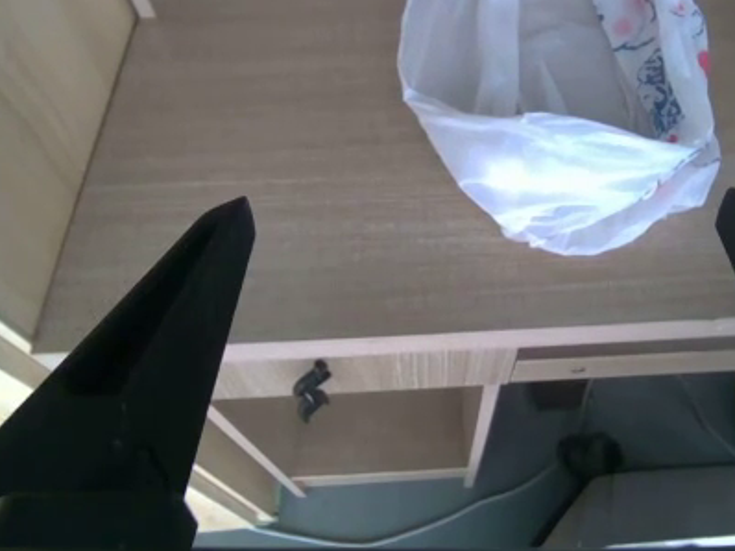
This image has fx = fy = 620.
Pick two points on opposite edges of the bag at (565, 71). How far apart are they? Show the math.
Physical size ~ 22.4 cm
Opposite edges: (403, 90), (708, 56)
Size in the image = sqrt((708 - 403)**2 + (90 - 56)**2) = 307 px
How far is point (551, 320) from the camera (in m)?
0.39
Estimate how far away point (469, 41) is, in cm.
50.6
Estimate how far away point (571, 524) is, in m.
0.96
